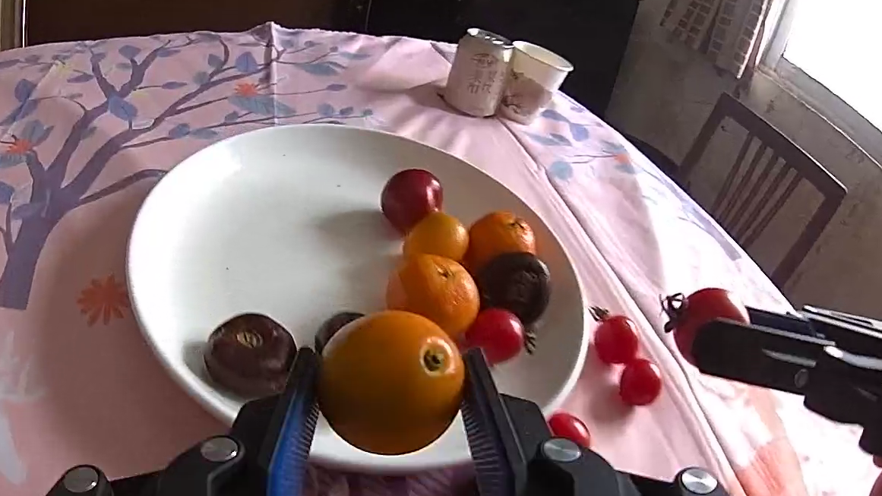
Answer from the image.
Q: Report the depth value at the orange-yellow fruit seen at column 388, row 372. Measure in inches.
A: Around 4.0 inches.
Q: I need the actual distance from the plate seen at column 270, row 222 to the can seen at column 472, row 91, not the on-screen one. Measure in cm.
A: Around 30.6 centimeters.
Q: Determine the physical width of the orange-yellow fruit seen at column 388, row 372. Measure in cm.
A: Around 3.4 centimeters.
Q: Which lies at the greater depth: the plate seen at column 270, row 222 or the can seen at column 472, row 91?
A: The can.
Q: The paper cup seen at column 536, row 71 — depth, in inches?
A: Around 18.9 inches.
